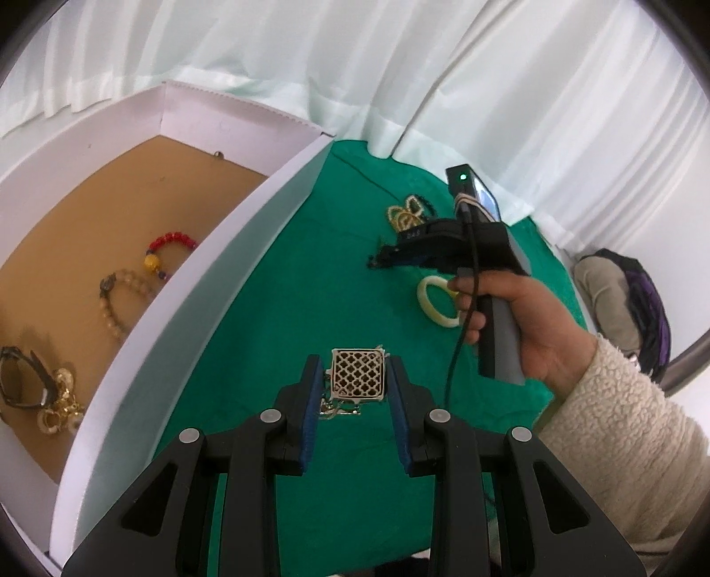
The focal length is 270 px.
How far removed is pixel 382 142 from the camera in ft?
1.702

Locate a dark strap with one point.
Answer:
(40, 391)

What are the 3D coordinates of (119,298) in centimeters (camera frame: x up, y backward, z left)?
(-0.3, -18.0, 21.0)

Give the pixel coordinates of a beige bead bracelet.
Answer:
(120, 298)

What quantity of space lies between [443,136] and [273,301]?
551mm

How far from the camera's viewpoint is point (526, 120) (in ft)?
1.453

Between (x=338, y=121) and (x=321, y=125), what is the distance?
0.118ft

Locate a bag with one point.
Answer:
(630, 306)

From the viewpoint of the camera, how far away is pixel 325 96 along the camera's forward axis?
43.1cm

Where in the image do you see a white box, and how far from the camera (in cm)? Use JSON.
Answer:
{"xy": [191, 284], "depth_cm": 12.6}

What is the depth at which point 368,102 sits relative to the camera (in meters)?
0.472

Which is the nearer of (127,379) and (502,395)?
(127,379)

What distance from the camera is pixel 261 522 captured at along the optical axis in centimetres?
4.0

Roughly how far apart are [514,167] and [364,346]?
59.5 cm

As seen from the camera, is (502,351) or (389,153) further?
(389,153)

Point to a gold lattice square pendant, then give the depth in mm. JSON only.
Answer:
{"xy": [358, 374], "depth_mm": 113}

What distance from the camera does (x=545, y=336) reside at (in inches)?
6.96

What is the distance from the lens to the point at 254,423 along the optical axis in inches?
2.80

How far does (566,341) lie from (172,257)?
36.1cm

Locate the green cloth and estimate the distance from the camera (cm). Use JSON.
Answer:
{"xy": [311, 275], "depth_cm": 28.9}

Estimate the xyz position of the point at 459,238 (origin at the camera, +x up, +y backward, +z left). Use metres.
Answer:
(0.047, -0.212, -0.089)

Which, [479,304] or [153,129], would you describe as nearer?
[479,304]

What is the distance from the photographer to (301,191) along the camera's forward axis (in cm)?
29.6
